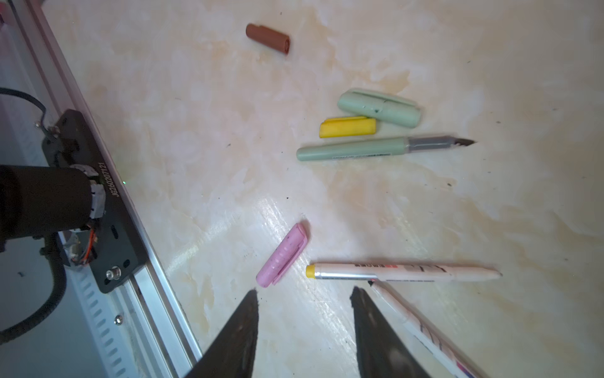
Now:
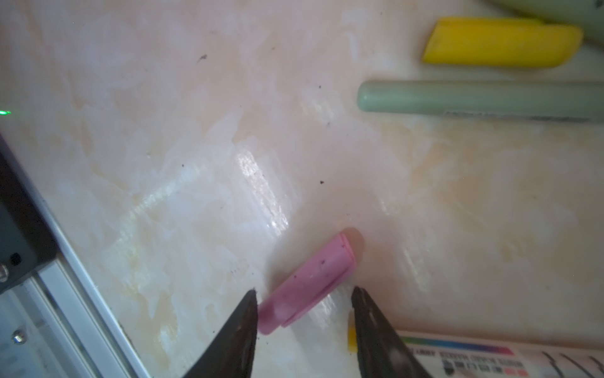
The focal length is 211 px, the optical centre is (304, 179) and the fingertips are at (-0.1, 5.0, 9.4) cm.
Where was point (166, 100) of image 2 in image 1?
[211, 166]
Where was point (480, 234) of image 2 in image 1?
[367, 214]
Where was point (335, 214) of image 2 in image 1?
[295, 213]
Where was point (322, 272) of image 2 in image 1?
[288, 243]
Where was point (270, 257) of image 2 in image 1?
[264, 244]
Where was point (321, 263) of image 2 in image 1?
[288, 239]
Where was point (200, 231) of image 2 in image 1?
[227, 234]
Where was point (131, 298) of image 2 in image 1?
[187, 283]
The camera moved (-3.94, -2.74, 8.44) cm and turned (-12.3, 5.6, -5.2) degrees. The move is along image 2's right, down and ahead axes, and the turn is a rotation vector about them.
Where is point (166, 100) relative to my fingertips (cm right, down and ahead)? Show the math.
In image 1: (211, 166)
Lens distortion: small
Corrected for the turn = (211, 166) rotated by (12.3, -5.6, 5.2) degrees = (184, 107)
Shift in x = 184 − 166 = 18 px
Pixels from centre = 184 − 304 = -120 px
Depth = (focal length × move right − pixels from centre × move ahead) / shift = (211 × (-3.94) − (-120) × 8.44) / 18 = (-831.34 − (-1012.8)) / 18 = 181.46 / 18 = 10.1 cm
Right of the camera ≈ -6.7 cm
Down from the camera ≈ -3.6 cm
From the fingertips = (right, down, depth) − fingertips = (-6.7, -3.6, 10.1) − (-0.1, 5.0, 9.4) = (-6.6, -8.6, 0.7) cm
Between the fingers? no
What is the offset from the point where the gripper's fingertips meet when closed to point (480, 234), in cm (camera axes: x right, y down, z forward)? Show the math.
In image 1: (367, 214)
Lens distortion: small
Corrected for the turn = (367, 214) rotated by (12.3, -5.6, 5.2) degrees = (343, 173)
Shift in x = 343 − 480 = -137 px
Pixels from centre = 343 − 304 = 39 px
Depth = (focal length × move right − pixels from centre × move ahead) / shift = (211 × (-3.94) − 39 × 8.44) / (-137) = (-831.34 − 329.16) / (-137) = -1160.5 / (-137) = 8.5 cm
Right of the camera = (x − centre x) × depth / focal length = (480 − 304) × 8.5 / 211 = 7.1 cm
Down from the camera = (y − centre y) × depth / focal length = (234 − 179) × 8.5 / 211 = 2.2 cm
From the fingertips = (right, down, depth) − fingertips = (7.1, 2.2, 8.5) − (-0.1, 5.0, 9.4) = (7.2, -2.8, -0.9) cm
Between the fingers? no
